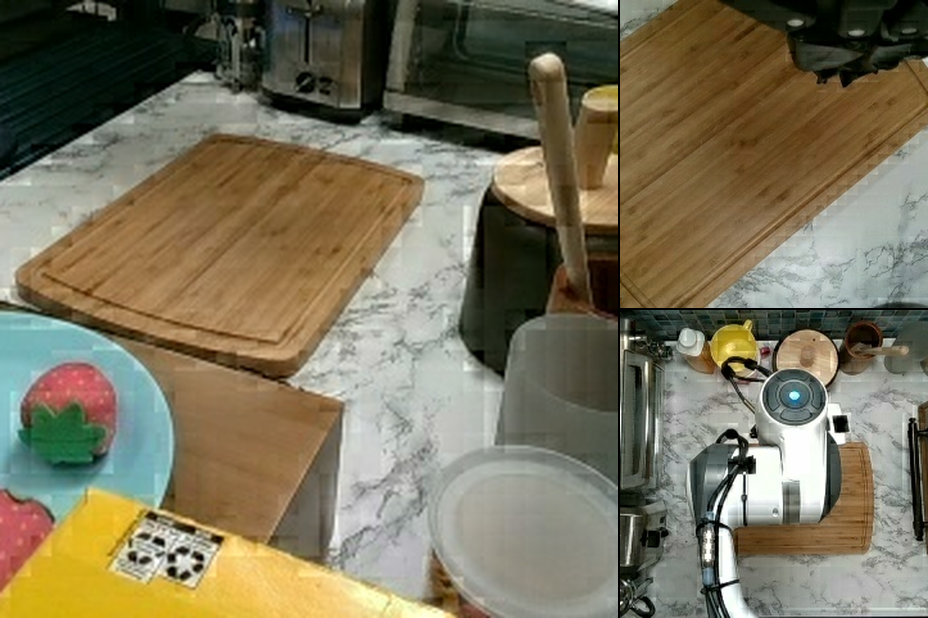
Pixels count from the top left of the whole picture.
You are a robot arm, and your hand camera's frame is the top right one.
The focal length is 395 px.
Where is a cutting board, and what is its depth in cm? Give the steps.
Location: (732, 167)
Opposite edges: (643, 25), (802, 225)
Apparent size = sqrt((802 - 643)^2 + (225 - 25)^2) = 256 px
Actual size: about 29.1 cm
Distance from the camera = focal length * actual size / apparent size = 395 * 29.1 / 256 = 44.9 cm
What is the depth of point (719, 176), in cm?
42.2
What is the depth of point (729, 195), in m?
0.417
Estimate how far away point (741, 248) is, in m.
0.408
